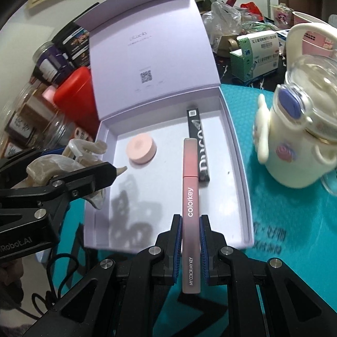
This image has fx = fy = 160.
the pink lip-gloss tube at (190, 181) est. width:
13 millimeters
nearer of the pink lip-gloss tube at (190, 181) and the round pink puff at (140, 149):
the pink lip-gloss tube
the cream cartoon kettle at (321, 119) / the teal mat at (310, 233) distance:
166 millimeters
